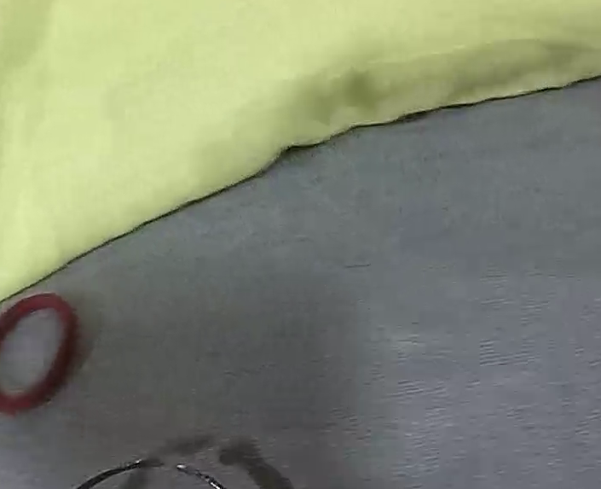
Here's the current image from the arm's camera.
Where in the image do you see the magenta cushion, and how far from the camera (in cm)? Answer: No magenta cushion in this image.
Can you tell me whether the grey bed cover seen at (x=547, y=362) or the spot at pixel (x=498, y=224) is closer to the camera? Answer: grey bed cover seen at (x=547, y=362)
Tell me the distance between the camera and the spot at pixel (x=480, y=171). Answer in cm. Answer: 18.7
the depth at the spot at pixel (x=554, y=387)? Answer in cm. Answer: 13.2
